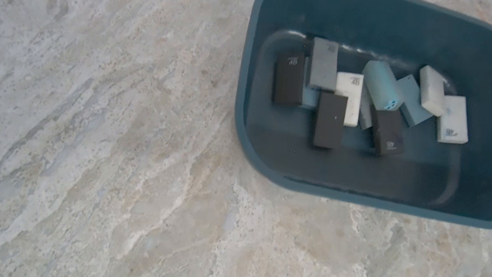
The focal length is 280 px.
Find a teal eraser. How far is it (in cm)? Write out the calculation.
Location: (378, 75)
Endpoints: (373, 60), (391, 110)
Span in the image = √((391 - 373)² + (110 - 60)²) = 53 px
Physical span ≈ 4.7 cm
Depth = focal length · physical span / span in the image = 280 · 4.7 / 53 = 24.8 cm
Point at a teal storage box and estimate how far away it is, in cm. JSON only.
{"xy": [470, 184], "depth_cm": 26.4}
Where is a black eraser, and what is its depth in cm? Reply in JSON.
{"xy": [331, 110], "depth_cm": 24.7}
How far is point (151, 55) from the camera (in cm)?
25.0
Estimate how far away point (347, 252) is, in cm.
25.1
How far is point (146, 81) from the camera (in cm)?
24.5
